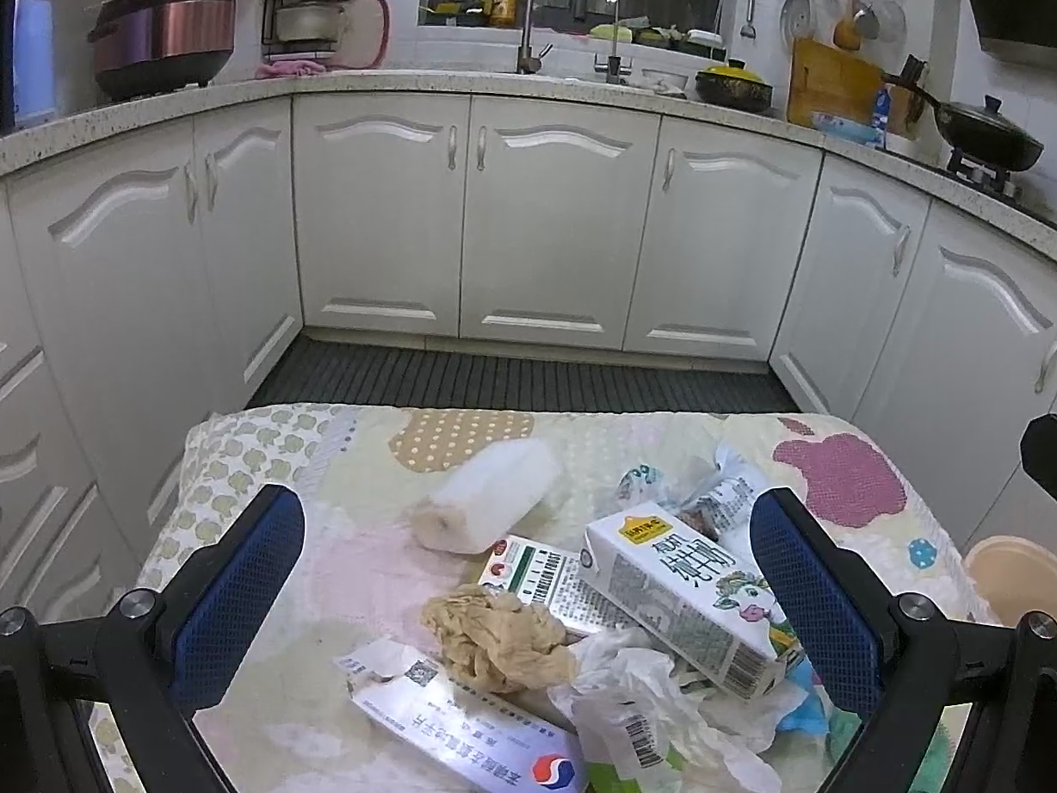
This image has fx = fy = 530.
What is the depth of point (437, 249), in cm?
134.6
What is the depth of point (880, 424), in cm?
95.1
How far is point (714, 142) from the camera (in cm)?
119.9
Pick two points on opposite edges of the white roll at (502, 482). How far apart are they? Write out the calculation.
Actual size ≈ 9.7 cm
Edges: (428, 549), (546, 443)
Apparent size = √((546 - 428)² + (549 - 443)²) = 159 px
